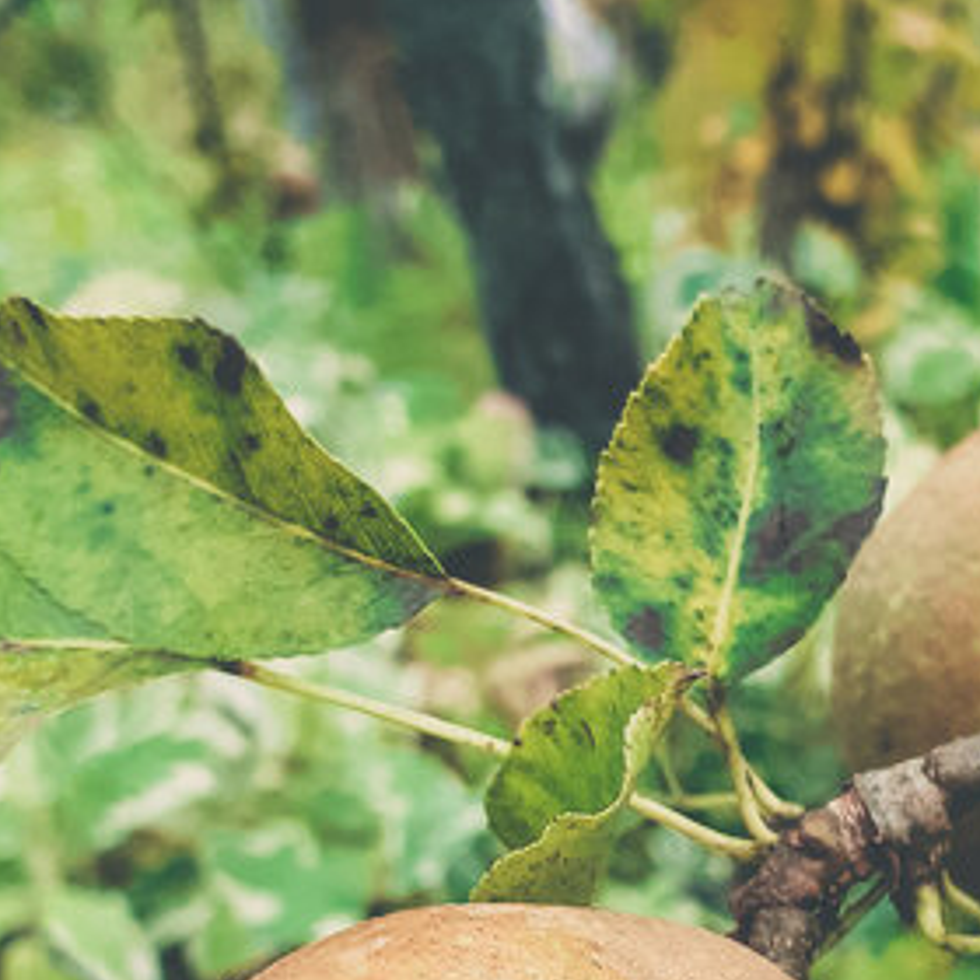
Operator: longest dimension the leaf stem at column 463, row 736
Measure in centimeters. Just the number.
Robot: 5.5
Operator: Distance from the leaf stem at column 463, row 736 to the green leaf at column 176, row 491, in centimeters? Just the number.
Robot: 3.6
